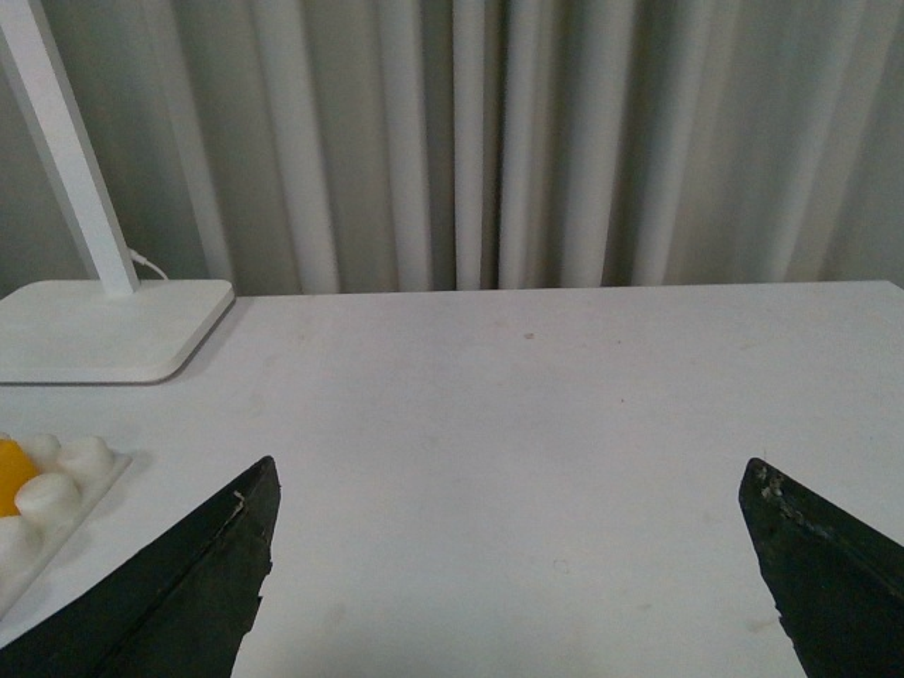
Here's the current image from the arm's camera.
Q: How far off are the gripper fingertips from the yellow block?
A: 318 mm.
